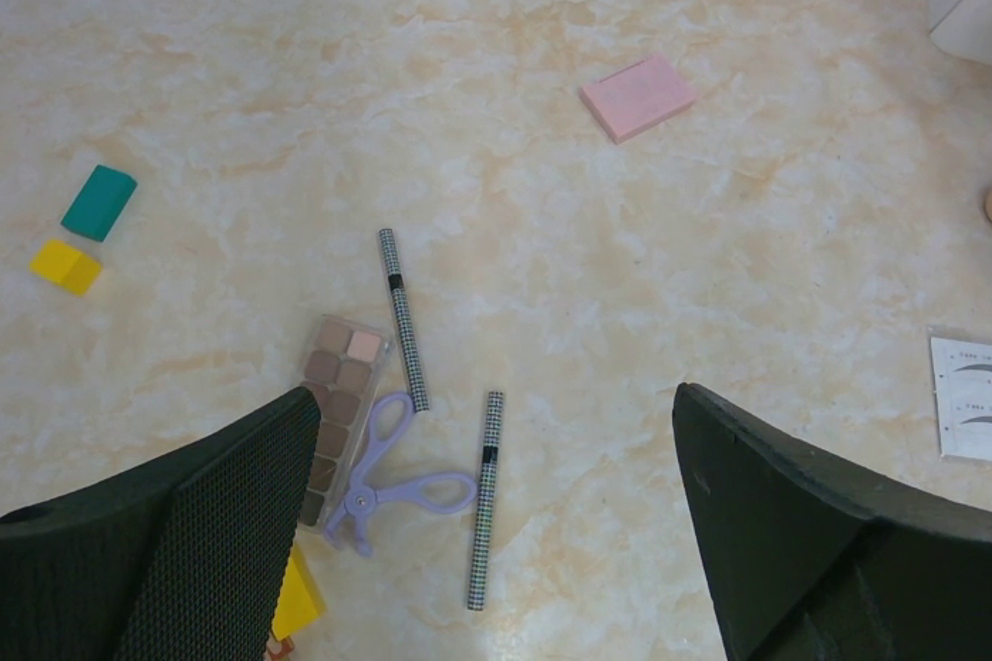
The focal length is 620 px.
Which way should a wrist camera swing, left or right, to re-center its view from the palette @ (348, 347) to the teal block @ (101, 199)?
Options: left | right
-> left
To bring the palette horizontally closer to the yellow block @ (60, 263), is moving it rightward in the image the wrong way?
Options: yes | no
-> yes
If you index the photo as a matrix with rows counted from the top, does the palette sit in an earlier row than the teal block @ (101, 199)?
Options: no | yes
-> no
